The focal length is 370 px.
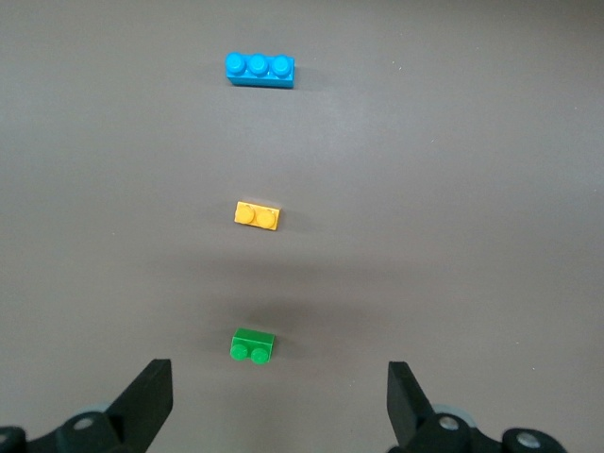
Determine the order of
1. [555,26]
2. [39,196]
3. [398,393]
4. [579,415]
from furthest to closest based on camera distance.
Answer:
[579,415]
[39,196]
[555,26]
[398,393]

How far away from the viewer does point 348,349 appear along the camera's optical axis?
1.985 ft

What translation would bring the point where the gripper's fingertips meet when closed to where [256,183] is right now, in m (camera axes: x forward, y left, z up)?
(0.405, 0.065, 0.135)

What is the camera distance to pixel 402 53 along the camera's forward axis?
540mm

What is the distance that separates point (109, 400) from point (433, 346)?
557 millimetres

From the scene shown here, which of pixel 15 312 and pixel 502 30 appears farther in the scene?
pixel 15 312

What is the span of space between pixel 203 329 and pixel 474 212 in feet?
1.56

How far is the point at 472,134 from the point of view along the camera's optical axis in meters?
0.56

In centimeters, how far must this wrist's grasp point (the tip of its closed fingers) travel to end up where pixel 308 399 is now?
50.7

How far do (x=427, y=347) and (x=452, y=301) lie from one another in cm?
8.7

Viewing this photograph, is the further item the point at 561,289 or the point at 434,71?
the point at 561,289

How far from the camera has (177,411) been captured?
0.62m

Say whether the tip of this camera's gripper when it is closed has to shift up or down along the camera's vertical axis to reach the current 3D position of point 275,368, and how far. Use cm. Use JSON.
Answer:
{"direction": "down", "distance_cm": 16.9}

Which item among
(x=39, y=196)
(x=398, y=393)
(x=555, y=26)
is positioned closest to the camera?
(x=398, y=393)

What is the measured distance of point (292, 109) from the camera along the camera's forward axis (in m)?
0.55

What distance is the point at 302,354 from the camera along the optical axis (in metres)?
0.61

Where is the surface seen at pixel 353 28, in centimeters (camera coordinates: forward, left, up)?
(53.6, -7.2, 29.8)

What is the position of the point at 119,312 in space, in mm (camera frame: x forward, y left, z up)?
(601, 307, -136)

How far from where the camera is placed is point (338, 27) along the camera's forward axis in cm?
53.6

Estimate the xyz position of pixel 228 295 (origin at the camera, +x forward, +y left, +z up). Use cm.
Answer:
(59.5, 12.4, -10.6)

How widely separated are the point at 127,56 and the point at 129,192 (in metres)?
0.20

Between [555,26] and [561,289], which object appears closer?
[555,26]

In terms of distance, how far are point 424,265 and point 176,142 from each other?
434 mm

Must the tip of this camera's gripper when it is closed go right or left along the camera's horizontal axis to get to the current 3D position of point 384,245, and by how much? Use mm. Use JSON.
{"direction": "right", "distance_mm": 137}

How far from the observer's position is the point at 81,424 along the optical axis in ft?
0.34

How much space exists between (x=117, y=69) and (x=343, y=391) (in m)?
0.62

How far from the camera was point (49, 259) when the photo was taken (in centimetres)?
58.9
